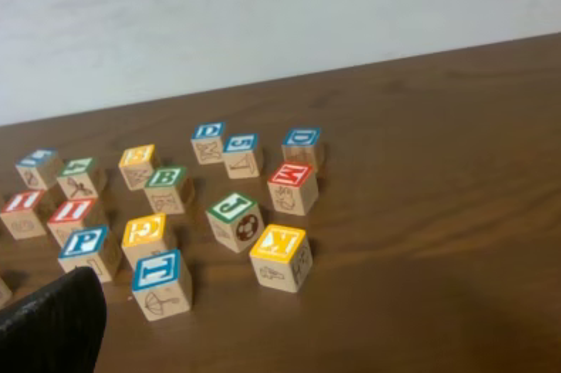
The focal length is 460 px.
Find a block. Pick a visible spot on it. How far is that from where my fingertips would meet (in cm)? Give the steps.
Where the fingertips would meet: at (325, 305), depth ≈ 9.5 cm
Block: at (281, 253), depth ≈ 30.0 cm
Forward = object depth - fingertip depth = 30.0 - 9.5 = 20.5 cm
Right of the fingertips ≈ -2.9 cm
Down from the fingertips ≈ 4.1 cm
Straight-line distance = sqrt(forward^2 + right^2 + down^2) = sqrt(20.5^2 + (-2.9)^2 + 4.1^2) = 21.1 cm
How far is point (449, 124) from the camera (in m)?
0.460
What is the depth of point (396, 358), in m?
0.257
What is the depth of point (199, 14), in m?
0.574
